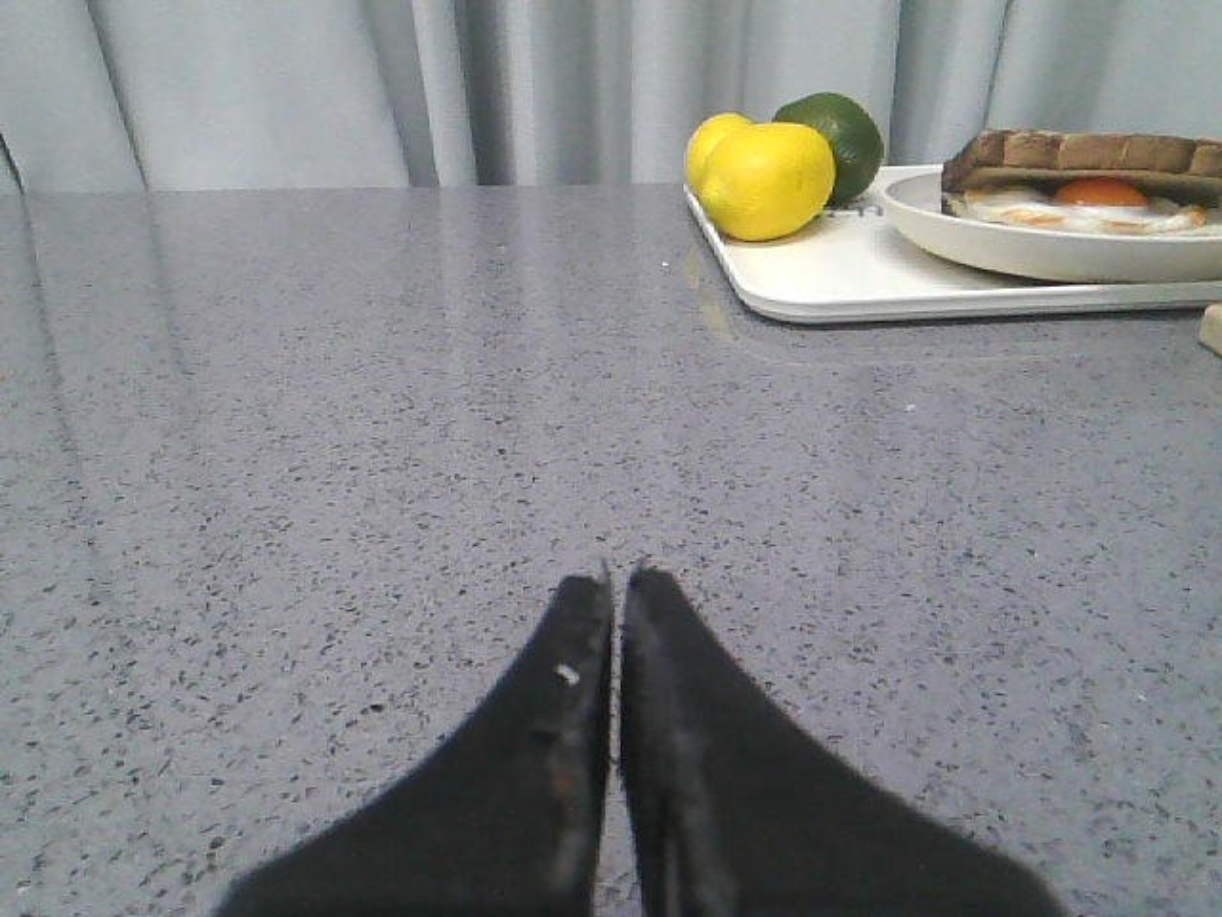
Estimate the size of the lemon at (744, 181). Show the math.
True span ≈ 7.6 cm
Endpoints: (697, 181), (833, 181)
Apparent span = 833 - 697 = 136 px
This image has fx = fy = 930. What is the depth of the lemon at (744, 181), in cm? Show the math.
Distance = focal length * true span / apparent span = 930 * 7.6 / 136 = 52.0 cm
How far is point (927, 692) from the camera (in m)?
0.21
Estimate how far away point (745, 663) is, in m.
0.22
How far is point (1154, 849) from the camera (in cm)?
17.2
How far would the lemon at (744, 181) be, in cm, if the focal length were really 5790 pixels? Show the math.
Distance = focal length * true span / apparent span = 5790 * 7.6 / 136 = 323.6 cm
